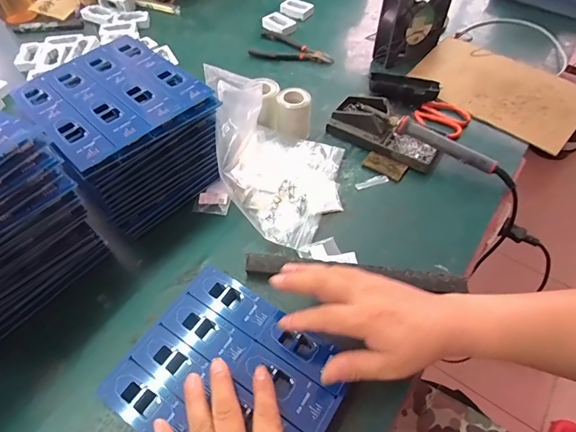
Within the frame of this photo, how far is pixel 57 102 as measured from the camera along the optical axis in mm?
417

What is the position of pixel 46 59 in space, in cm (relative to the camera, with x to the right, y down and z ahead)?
(-43.6, -28.1, 68.0)

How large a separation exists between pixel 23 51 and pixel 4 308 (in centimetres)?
54.4

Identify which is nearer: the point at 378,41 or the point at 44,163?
the point at 44,163

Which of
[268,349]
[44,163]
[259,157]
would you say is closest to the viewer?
[44,163]

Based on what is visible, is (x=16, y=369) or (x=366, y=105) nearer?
(x=16, y=369)

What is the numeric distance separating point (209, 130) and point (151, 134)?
8.6cm

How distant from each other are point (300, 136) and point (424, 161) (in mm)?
177

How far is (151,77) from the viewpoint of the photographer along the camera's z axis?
17.18 inches

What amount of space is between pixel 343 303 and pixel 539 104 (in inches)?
19.33

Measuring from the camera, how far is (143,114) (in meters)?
0.395

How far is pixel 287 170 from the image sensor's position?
1.651ft

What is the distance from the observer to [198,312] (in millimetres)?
390

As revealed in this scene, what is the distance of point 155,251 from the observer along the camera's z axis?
1.504 feet

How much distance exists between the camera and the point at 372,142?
1.803ft

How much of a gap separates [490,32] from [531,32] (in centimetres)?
7.3

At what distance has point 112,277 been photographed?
43.1cm

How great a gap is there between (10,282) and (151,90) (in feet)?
0.801

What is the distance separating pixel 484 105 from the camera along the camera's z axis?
60.6 centimetres

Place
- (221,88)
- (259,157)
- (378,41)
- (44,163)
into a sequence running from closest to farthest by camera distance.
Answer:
(44,163) → (221,88) → (259,157) → (378,41)

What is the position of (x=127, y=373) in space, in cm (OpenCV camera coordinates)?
(-15.3, 14.9, 35.3)

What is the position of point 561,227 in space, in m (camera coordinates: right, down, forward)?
(1.089, 0.047, 1.553)

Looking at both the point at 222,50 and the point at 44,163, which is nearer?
the point at 44,163
